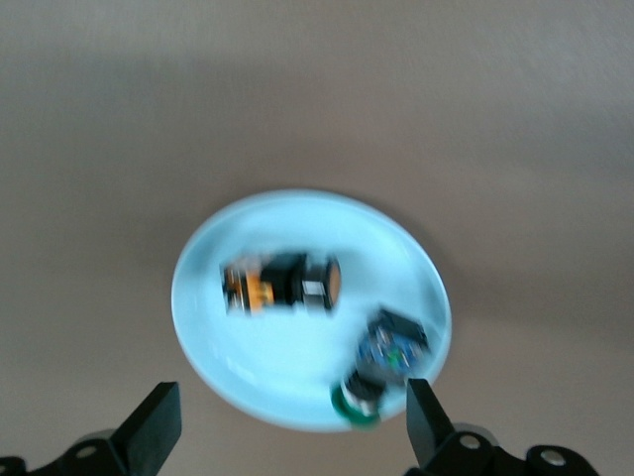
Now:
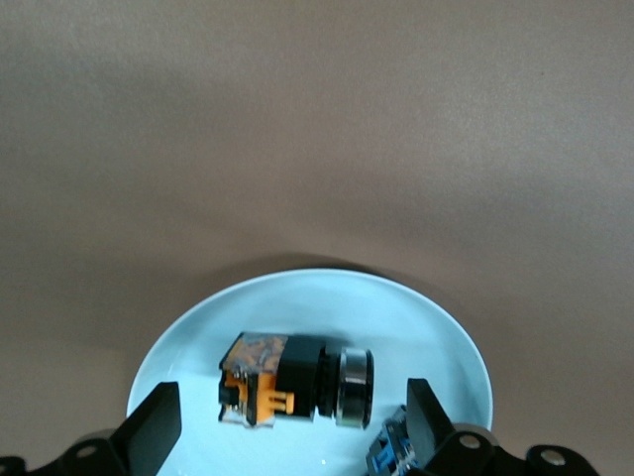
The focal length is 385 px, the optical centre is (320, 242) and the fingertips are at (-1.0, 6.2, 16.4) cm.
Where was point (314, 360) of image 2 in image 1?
[289, 265]
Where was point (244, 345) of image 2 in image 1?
[242, 257]
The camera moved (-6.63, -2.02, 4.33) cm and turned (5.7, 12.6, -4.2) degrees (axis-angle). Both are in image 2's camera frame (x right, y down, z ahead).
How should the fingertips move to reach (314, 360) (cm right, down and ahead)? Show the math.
In image 1: (289, 265)
Lens distortion: small
Corrected for the turn = (289, 265) rotated by (-5.7, -12.6, 4.2) degrees = (197, 300)
Disparity in x = 197 − 314 = -117 px
Pixels from centre = 197 − 320 = -123 px
Depth = (focal length × move right − pixels from centre × move ahead) / disparity = (385 × (-6.63) − (-123) × 4.33) / (-117) = (-2552.55 − (-532.59)) / (-117) = -2019.96 / (-117) = 17.3 cm
Right of the camera = (x − centre x) × depth / focal length = (314 − 320) × 17.3 / 385 = -0.3 cm
Down from the camera = (y − centre y) × depth / focal length = (360 − 242) × 17.3 / 385 = 5.3 cm
Offset = (right, down, depth) − fingertips = (-0.3, 5.3, 17.3) − (-1.0, 6.2, 16.4) = (0.7, -0.9, 0.9) cm
Would the fingertips close on that exact spot? maybe
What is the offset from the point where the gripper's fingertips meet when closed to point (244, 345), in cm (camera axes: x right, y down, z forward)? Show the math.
In image 1: (242, 257)
Lens distortion: small
Corrected for the turn = (242, 257) rotated by (-5.7, -12.6, 4.2) degrees = (145, 289)
Disparity in x = 145 − 244 = -99 px
Pixels from centre = 145 − 320 = -175 px
Depth = (focal length × move right − pixels from centre × move ahead) / disparity = (385 × (-6.63) − (-175) × 4.33) / (-99) = (-2552.55 − (-757.75)) / (-99) = -1794.8 / (-99) = 18.1 cm
Right of the camera = (x − centre x) × depth / focal length = (244 − 320) × 18.1 / 385 = -3.6 cm
Down from the camera = (y − centre y) × depth / focal length = (345 − 242) × 18.1 / 385 = 4.8 cm
Offset = (right, down, depth) − fingertips = (-3.6, 4.8, 18.1) − (-1.0, 6.2, 16.4) = (-2.6, -1.4, 1.7) cm
Would the fingertips close on that exact spot? no
